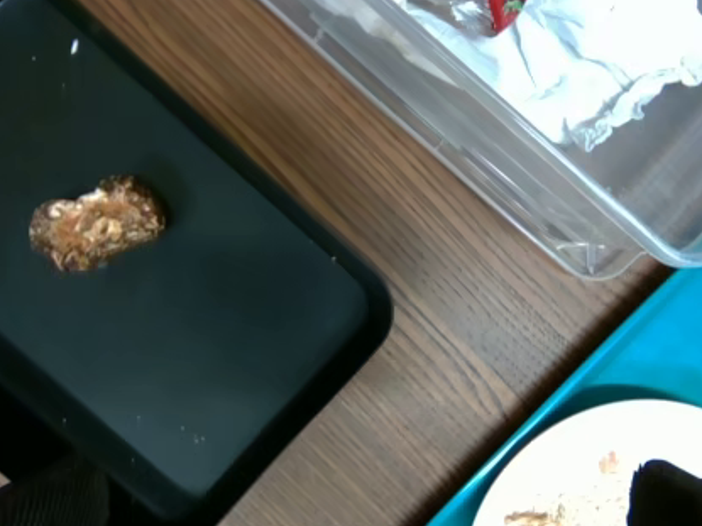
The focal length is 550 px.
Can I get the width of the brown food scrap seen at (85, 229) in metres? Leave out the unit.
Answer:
0.033
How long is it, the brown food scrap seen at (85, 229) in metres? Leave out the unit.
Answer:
0.066
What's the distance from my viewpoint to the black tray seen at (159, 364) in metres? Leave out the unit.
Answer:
0.296
